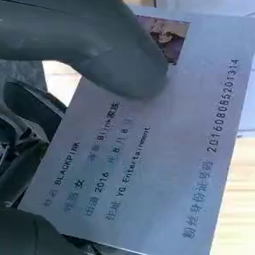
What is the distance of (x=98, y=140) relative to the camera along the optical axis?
122 mm

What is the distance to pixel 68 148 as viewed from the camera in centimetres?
12.4

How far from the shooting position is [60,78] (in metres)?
0.275

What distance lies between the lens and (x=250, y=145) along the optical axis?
11.06 inches

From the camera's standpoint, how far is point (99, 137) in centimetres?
12.2
